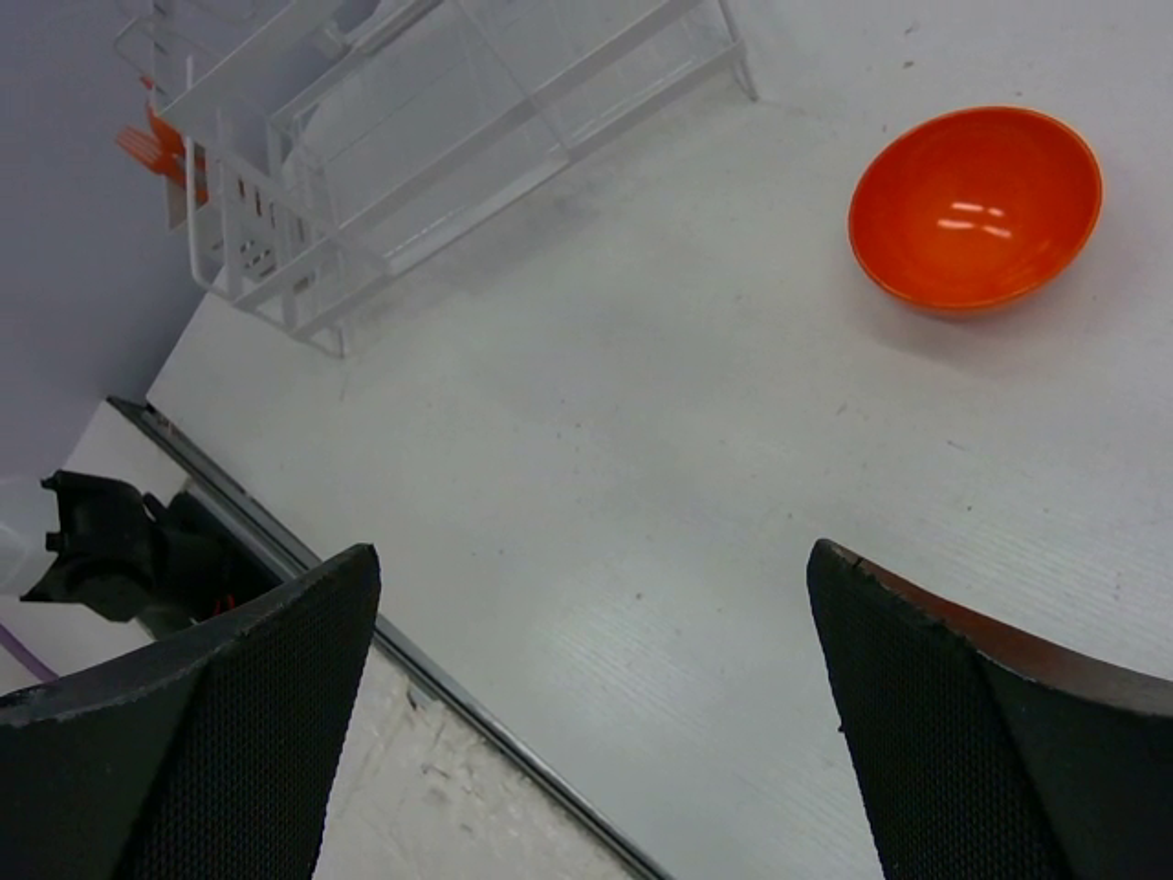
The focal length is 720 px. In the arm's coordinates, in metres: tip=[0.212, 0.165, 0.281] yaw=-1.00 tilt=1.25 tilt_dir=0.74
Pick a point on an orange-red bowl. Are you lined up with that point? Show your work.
Orange-red bowl: at (975, 206)
Where the gripper would land if it went straight down: (832, 637)
Gap right in the image ~ 0.100 m
Gap up in the image ~ 0.214 m
Image right, in the arm's axes = (cos(yaw), sin(yaw)) = (cos(-1.00), sin(-1.00)) = (0.540, -0.841)
Image up, in the arm's axes = (-sin(yaw), cos(yaw)) = (0.841, 0.540)
Move = gap right * image right + gap up * image up = 0.100 * (0.540, -0.841) + 0.214 * (0.841, 0.540) = (0.234, 0.031) m
Target = tip + move = (0.212, 0.165) + (0.234, 0.031) = (0.446, 0.196) m
Length of the move = sqrt(0.234**2 + 0.031**2) = 0.236 m
Lined up (within 0.02 m)? 0.236 >= 0.02, so no
